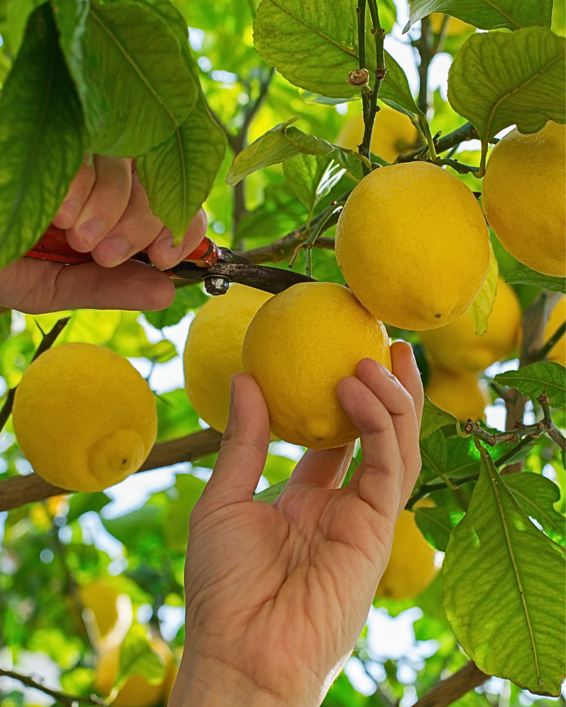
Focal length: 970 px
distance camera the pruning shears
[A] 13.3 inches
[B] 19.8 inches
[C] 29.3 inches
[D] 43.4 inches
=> B
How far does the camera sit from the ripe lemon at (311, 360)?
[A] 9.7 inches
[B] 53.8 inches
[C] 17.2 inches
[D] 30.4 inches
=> C
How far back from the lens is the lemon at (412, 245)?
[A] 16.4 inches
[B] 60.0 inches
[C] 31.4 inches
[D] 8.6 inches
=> A
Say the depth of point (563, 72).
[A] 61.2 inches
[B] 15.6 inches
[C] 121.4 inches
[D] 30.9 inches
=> B
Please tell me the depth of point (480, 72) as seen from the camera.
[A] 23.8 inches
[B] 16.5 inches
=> B
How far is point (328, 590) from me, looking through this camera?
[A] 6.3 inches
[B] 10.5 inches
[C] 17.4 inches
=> C
